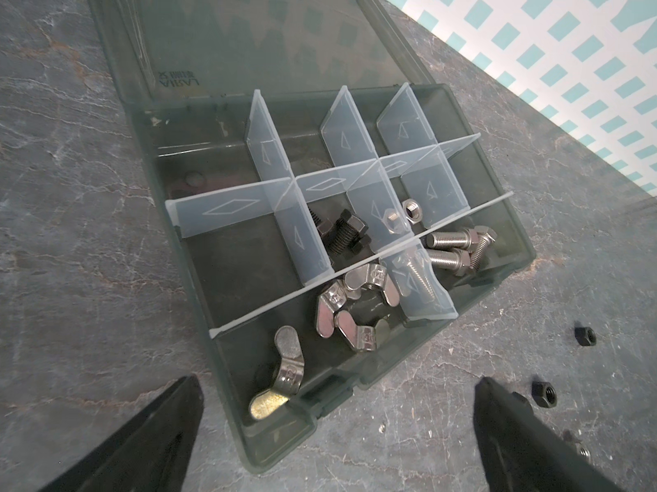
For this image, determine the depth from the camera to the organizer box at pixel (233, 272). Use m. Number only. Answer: 0.199
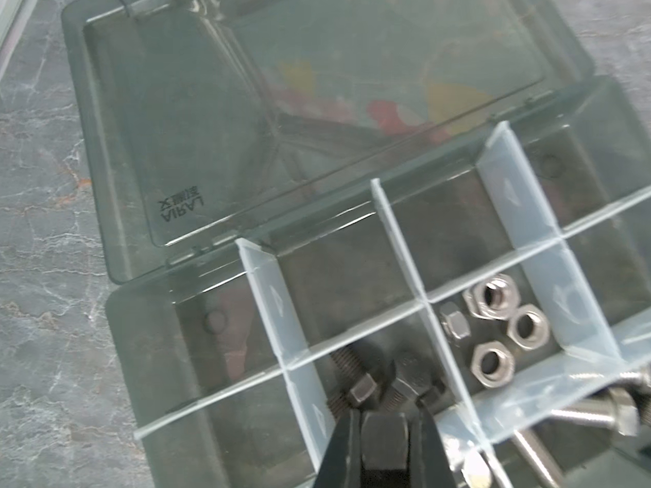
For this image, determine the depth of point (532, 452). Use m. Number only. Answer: 0.174
